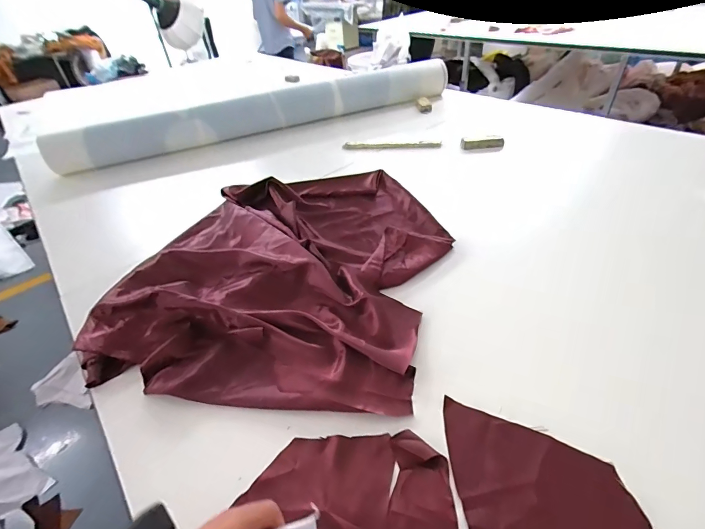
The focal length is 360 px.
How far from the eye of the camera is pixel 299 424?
576mm

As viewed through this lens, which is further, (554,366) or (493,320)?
(493,320)

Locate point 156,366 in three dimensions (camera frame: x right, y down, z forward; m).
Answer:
(-0.347, 0.181, 0.635)

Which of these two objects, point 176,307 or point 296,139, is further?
point 296,139

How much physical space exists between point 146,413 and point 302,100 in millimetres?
1395

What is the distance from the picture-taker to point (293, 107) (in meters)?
1.61

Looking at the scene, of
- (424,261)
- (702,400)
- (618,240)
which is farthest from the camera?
(618,240)

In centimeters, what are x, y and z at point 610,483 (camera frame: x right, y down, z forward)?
(34.0, 28.9, 47.2)

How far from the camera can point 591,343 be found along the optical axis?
0.61 m

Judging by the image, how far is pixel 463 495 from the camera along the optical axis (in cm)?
47.0

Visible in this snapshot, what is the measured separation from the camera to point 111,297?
739mm

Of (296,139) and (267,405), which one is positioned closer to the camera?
(267,405)

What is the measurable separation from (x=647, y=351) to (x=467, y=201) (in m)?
0.58

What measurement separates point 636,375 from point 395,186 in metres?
0.74

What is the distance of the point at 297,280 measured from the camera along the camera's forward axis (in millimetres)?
786

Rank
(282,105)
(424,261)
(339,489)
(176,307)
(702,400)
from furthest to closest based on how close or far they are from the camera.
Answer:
(282,105), (424,261), (176,307), (702,400), (339,489)

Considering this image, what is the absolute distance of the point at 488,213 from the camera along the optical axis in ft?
3.27

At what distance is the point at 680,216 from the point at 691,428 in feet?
2.18

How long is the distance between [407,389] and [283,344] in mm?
246

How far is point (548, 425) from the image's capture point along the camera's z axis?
531mm

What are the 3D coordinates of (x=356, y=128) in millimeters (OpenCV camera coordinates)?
(20, -647, 1700)

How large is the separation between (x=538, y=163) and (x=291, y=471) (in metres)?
1.22

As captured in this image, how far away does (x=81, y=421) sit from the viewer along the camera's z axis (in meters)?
1.48
